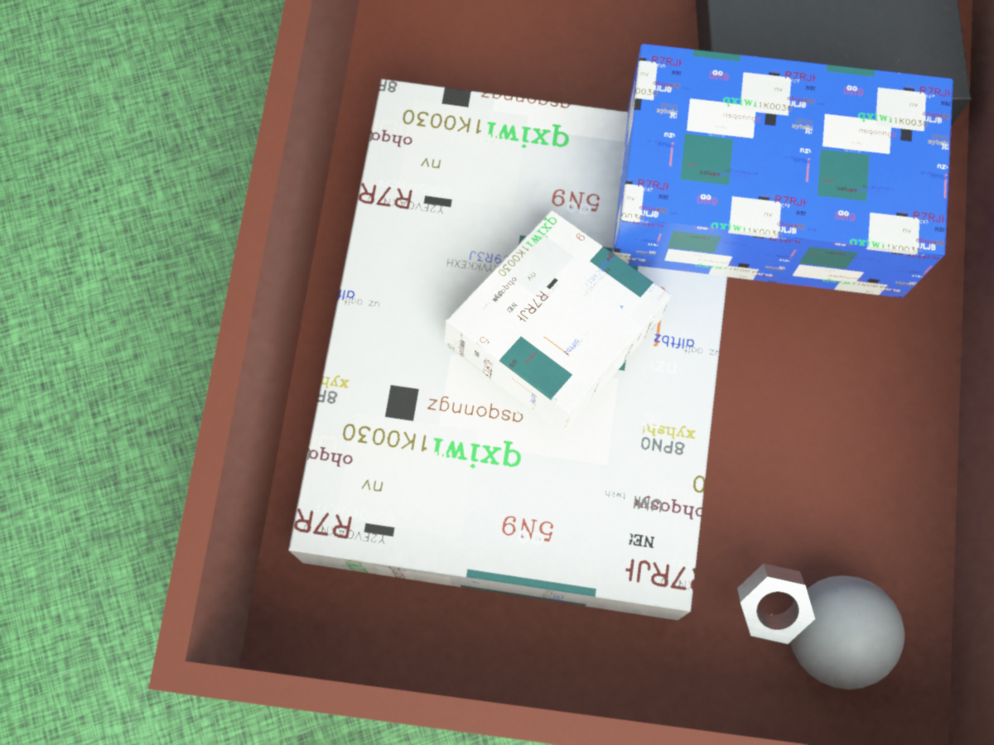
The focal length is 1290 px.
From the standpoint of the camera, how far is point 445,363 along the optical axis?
0.67 metres

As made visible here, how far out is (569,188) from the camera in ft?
2.30

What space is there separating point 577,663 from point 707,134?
11.09 inches

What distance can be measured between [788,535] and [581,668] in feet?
0.44

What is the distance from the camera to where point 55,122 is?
30.36 inches

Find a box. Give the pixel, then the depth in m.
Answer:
(451, 434), 0.663 m

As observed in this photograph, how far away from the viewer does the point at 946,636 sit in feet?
2.24

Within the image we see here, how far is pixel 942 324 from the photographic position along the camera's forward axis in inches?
28.78

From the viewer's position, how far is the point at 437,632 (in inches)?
26.96

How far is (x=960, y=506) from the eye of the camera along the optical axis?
695 mm

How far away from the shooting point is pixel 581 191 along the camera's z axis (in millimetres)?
701

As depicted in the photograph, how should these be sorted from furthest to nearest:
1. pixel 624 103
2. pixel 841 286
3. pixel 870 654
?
pixel 624 103 > pixel 841 286 > pixel 870 654

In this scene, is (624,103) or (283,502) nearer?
(283,502)

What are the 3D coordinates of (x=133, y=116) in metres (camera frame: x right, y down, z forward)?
(-0.218, -0.154, 0.772)

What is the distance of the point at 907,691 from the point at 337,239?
0.40 m

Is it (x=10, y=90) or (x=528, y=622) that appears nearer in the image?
(x=528, y=622)

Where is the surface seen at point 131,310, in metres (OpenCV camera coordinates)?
(-0.210, -0.036, 0.738)

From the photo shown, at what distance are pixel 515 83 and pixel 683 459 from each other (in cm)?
26.1
